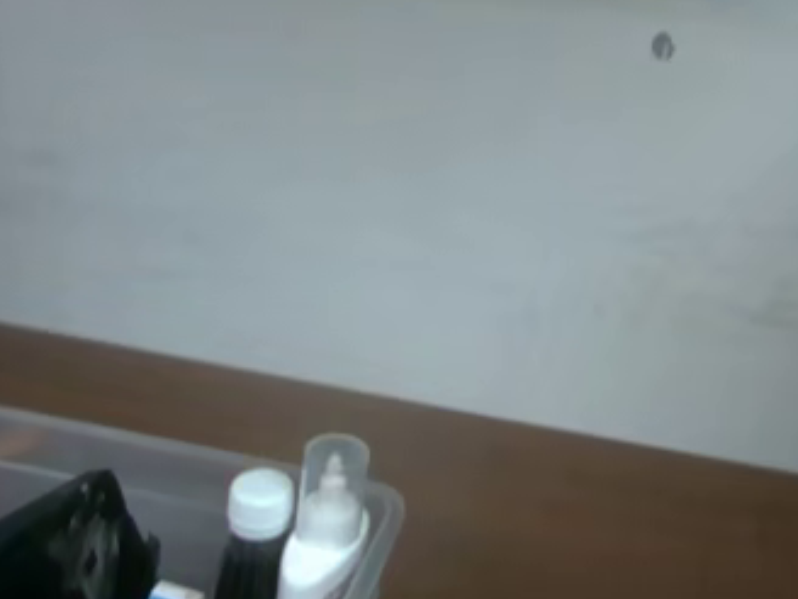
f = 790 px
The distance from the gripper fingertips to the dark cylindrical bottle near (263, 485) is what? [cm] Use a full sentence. The Euclidean distance from the gripper fingertips to the dark cylindrical bottle near (263, 485) is 32.9 cm.
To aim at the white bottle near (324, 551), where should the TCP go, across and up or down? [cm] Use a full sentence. The horizontal and vertical correction to target the white bottle near (324, 551) is 8.8 cm to the left and 22.4 cm down.
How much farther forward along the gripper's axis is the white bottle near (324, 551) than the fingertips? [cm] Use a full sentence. The fingertips would come level with the white bottle near (324, 551) after a forward move of 20.1 cm.
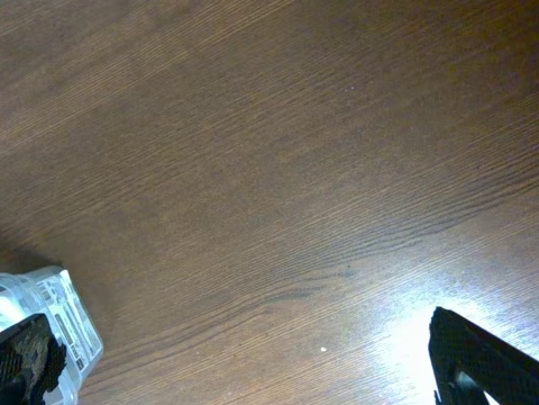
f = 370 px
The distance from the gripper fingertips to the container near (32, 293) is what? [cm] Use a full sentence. The Euclidean distance from the gripper fingertips to the container near (32, 293) is 27.9 cm.
